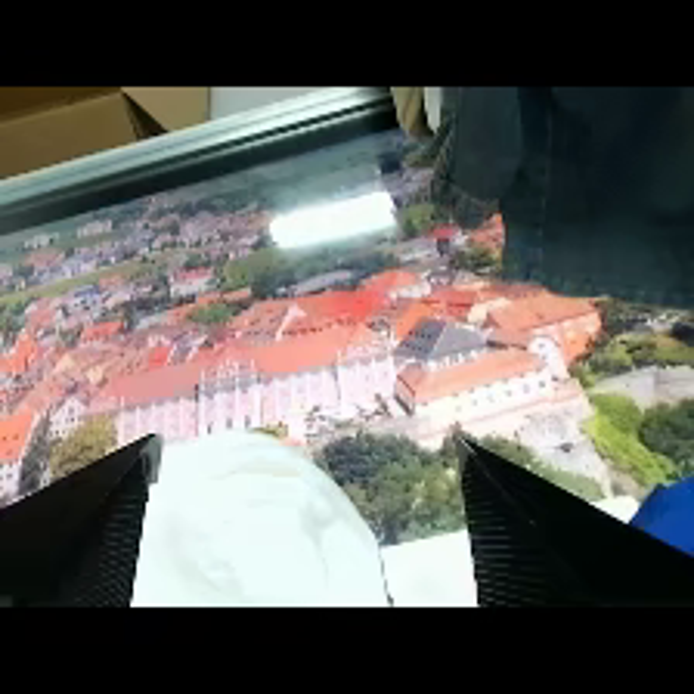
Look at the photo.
**Question:** I'd like to know which is nearer the camera: pixel (357, 196) or pixel (441, 388). Reply in plain English.
**Answer:** Pixel (441, 388) is nearer the lens.

**Question:** I'd like to know which is nearer the camera: pixel (314, 221) or pixel (494, 429). Reply in plain English.
**Answer:** Pixel (494, 429) is nearer the lens.

**Question:** Give the depth of pixel (150, 426) relative to the camera. Reply in plain English.
**Answer:** Somewhere near 0.735m.

**Question:** Estimate the camera's range to pixel (599, 274). Reply in plain English.
**Answer:** It's about 0.657m away.

**Question:** Need depth of pixel (574, 240) from the camera. Reply in plain English.
**Answer:** It's 0.659m away.

**Question:** Estimate the distance that separates pixel (314, 221) and pixel (150, 426). Reply in plain English.
**Answer:** Close to 0.338m.

